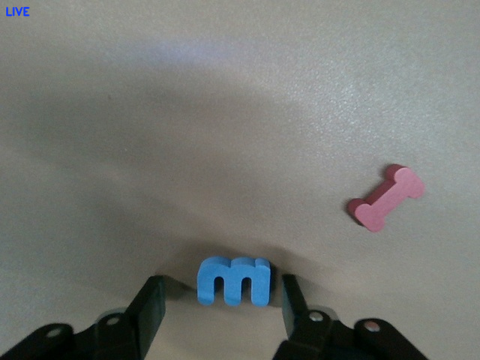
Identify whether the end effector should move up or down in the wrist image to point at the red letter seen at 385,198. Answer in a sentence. I'd say up.
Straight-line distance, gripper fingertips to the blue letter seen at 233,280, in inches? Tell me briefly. About 1.0 in from the blue letter seen at 233,280.
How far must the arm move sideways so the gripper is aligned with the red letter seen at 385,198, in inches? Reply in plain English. 3.0 in right to line up with the red letter seen at 385,198.
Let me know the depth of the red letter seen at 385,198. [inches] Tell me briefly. Approximately 5.2 in.
